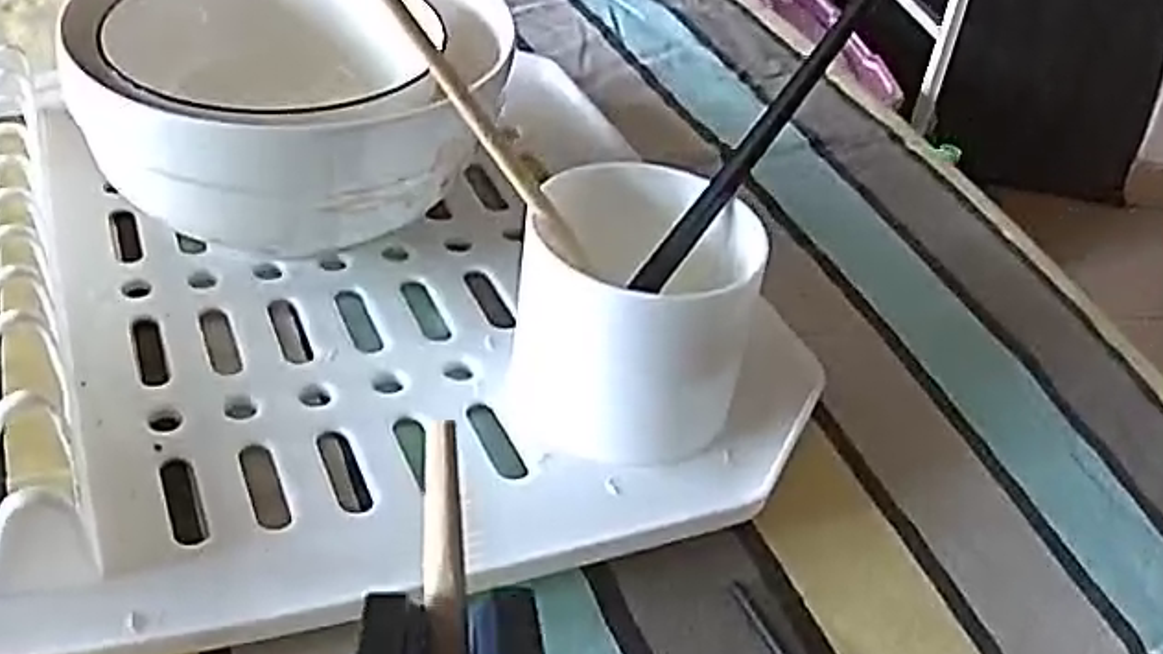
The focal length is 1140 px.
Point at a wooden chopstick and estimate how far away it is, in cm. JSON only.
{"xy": [524, 183], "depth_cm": 30.3}
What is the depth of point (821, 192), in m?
0.469
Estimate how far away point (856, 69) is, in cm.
147.5
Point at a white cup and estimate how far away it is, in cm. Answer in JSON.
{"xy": [616, 373], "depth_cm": 30.0}
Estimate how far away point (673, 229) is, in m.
0.324
